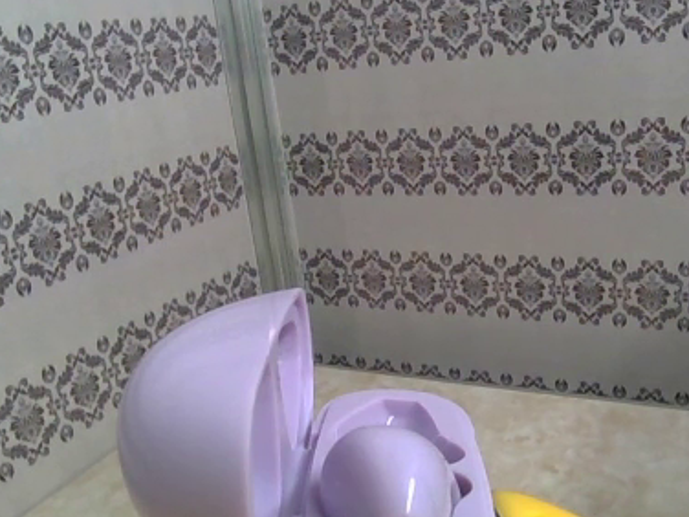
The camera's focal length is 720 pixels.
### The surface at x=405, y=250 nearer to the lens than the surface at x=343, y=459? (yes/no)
no

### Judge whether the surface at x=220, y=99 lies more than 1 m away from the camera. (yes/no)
no

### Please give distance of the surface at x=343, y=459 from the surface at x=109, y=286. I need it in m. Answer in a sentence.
A straight line from the surface at x=343, y=459 to the surface at x=109, y=286 would be 0.631 m long.

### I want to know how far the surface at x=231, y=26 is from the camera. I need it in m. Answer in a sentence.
The camera depth at the surface at x=231, y=26 is 0.776 m.

